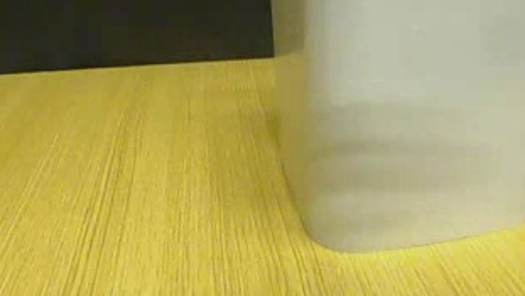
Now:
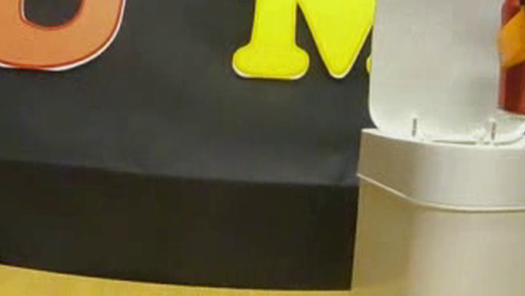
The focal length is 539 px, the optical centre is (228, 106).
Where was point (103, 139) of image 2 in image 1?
out of view
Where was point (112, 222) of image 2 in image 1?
[45, 14]
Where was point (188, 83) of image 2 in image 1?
out of view
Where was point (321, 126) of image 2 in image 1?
out of view
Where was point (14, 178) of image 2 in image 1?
out of view
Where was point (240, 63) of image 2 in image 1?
out of view
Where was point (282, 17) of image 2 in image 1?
out of view
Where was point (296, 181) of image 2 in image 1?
out of view
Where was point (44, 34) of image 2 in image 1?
out of view
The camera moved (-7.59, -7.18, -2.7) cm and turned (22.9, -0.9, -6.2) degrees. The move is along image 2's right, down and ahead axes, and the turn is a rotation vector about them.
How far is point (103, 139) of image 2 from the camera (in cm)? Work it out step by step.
Same point in image 1: out of view, so can't triangulate
Depth: about 77.7 cm
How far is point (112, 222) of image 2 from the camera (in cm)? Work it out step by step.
Same point in image 1: (45, 14)
Lens distortion: too large to triangulate
Depth: about 76.8 cm
